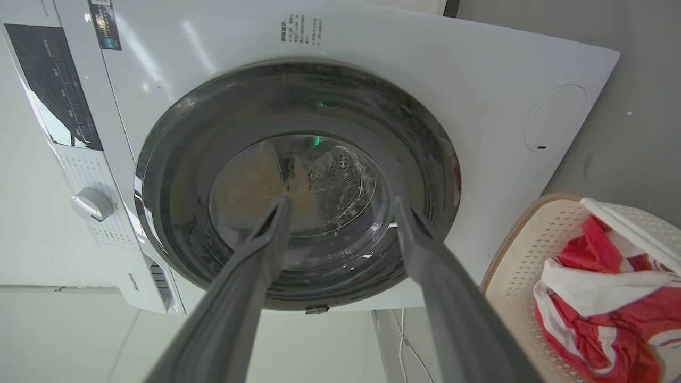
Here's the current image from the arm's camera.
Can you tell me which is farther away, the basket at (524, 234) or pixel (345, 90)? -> the basket at (524, 234)
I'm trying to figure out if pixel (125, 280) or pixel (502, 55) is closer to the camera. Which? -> pixel (502, 55)
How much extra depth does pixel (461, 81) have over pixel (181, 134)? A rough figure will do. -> 6 cm
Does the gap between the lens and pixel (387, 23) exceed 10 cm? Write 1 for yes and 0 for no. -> 1
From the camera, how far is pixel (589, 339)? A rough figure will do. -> 39 cm
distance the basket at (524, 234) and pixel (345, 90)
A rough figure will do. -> 36 cm
